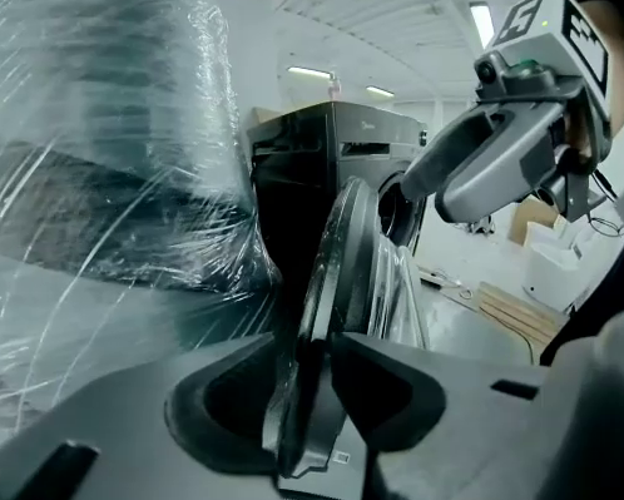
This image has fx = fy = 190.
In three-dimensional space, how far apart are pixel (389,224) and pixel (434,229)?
roughly 199.9 cm
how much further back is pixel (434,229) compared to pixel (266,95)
roughly 106.8 cm
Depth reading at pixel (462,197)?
roughly 8.4 cm
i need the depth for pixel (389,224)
roughly 83.4 cm
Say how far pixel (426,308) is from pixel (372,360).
roughly 102.7 cm
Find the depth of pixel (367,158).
roughly 44.3 cm
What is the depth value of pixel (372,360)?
roughly 8.2 cm
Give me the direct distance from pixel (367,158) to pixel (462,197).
roughly 41.8 cm
